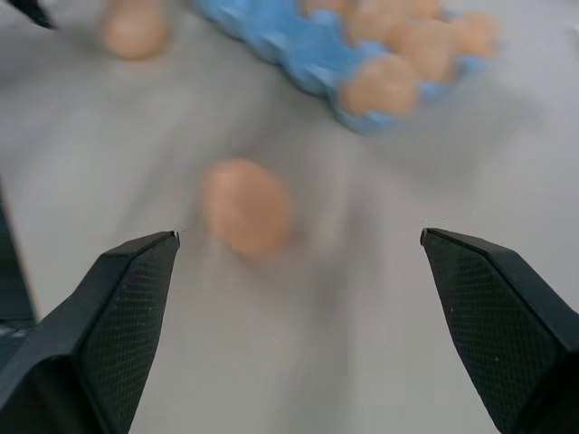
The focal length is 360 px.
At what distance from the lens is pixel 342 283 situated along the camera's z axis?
17.4 centimetres

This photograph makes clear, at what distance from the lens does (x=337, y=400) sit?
14.2 cm

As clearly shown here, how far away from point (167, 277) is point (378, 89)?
182 mm

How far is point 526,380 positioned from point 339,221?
13.8 centimetres

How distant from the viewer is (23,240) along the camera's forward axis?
187 millimetres

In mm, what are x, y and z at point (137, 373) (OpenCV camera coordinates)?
(-30, 32, 71)

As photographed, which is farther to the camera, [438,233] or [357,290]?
[357,290]

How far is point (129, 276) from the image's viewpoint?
7.0cm

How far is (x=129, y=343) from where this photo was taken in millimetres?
69

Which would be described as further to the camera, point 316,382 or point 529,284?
point 316,382

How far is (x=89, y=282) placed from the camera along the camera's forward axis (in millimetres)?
66

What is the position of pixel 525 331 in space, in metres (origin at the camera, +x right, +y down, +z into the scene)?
(0.042, 0.020, 0.062)

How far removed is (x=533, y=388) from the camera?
60 millimetres

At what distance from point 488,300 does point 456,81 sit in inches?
8.79

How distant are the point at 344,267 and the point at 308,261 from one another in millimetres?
18

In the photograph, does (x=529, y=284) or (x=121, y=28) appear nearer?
(x=529, y=284)

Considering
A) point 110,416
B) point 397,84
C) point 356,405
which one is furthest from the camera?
point 397,84

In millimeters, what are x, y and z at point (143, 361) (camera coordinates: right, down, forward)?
(-30, 31, 74)

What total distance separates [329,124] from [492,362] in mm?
204

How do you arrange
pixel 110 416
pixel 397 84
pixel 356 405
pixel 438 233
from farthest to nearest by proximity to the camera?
1. pixel 397 84
2. pixel 356 405
3. pixel 438 233
4. pixel 110 416

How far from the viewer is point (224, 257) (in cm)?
18.1

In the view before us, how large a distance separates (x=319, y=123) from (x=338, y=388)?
173 mm

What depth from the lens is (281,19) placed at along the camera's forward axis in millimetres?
265
